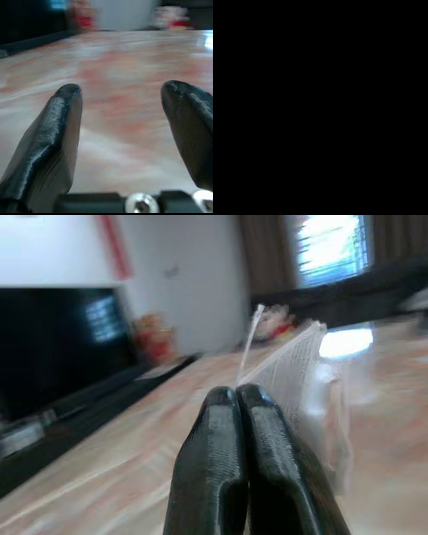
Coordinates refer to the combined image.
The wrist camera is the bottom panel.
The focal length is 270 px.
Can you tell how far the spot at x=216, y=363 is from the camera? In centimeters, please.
91.9
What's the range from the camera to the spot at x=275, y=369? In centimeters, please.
11.6
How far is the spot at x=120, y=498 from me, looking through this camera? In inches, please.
14.2
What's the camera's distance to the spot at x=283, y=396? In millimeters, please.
106
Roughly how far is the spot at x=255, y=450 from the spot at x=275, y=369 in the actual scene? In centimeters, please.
5.9
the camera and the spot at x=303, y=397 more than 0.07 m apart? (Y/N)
Y
